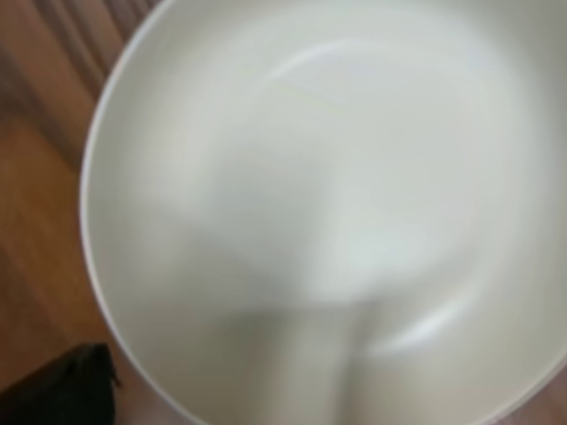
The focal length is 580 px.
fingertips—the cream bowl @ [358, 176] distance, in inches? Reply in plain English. Roughly 6.1 inches.
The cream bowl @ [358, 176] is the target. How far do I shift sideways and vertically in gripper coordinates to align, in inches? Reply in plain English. It's 0.2 inches to the right and 1.6 inches down.
